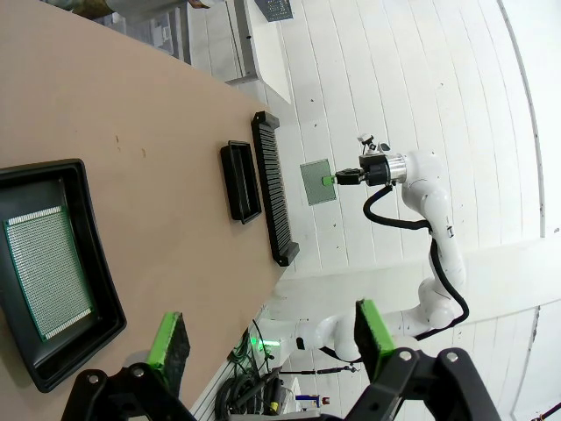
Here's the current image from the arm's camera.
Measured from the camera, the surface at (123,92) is 382 mm away.
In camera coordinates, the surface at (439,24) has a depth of 1665 mm.
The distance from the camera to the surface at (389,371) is 86 mm.
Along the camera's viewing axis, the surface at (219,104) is 706 mm out.
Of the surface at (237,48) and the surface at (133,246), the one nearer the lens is the surface at (133,246).
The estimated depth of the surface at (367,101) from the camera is 1915 mm.
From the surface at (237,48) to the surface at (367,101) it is 1000 mm.
